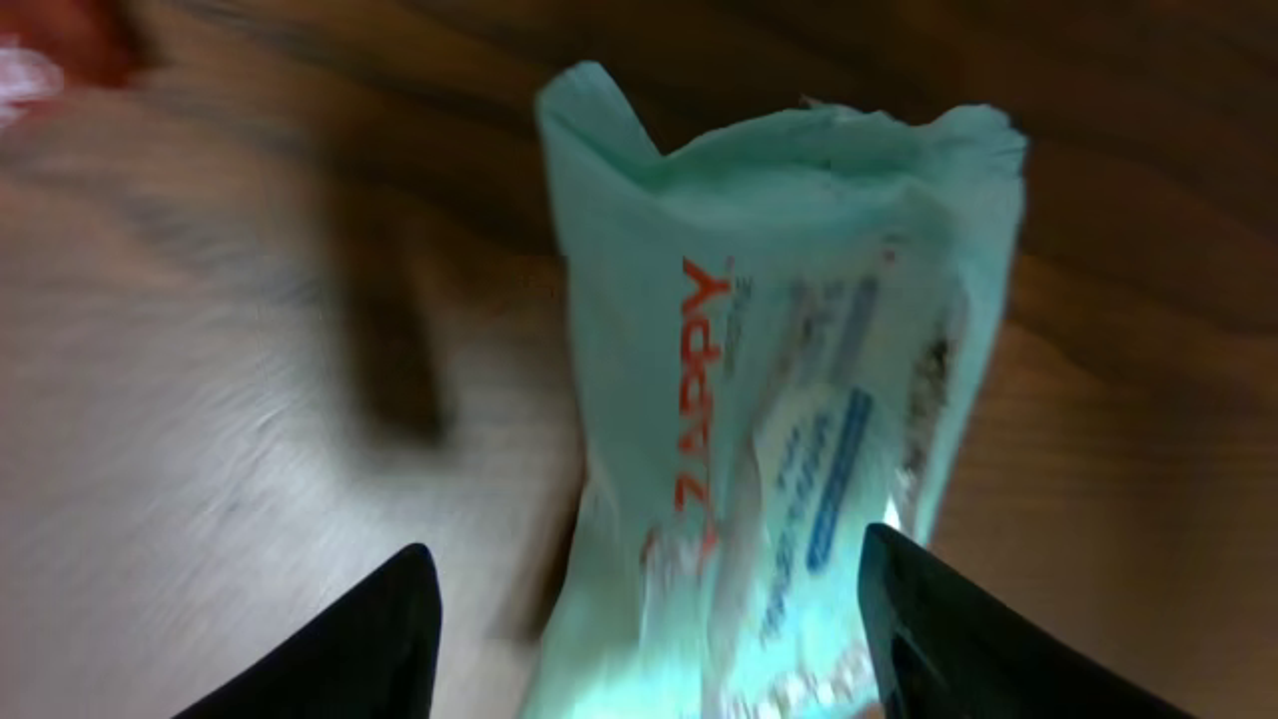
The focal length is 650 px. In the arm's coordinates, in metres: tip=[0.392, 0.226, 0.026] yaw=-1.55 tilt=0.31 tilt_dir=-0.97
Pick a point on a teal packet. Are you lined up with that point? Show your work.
Teal packet: pixel (787, 252)
Where the gripper would land: (599, 519)
Error right in the image ~ 0.029 m
Error up in the image ~ 0.047 m
Image right, in the arm's axes = (cos(yaw), sin(yaw)) = (cos(-1.55), sin(-1.55)) = (0.021, -1.000)
Image up, in the arm's axes = (-sin(yaw), cos(yaw)) = (1.000, 0.021)
Move = error right * image right + error up * image up = 0.029 * (0.021, -1.000) + 0.047 * (1.000, 0.021) = (0.048, -0.028) m
Target = tip + move = (0.392, 0.226) + (0.048, -0.028) = (0.440, 0.198) m
Length of the move = sqrt(0.048**2 + (-0.028)**2) = 0.056 m
Lined up (within 0.02 m)? 0.056 >= 0.02, so no
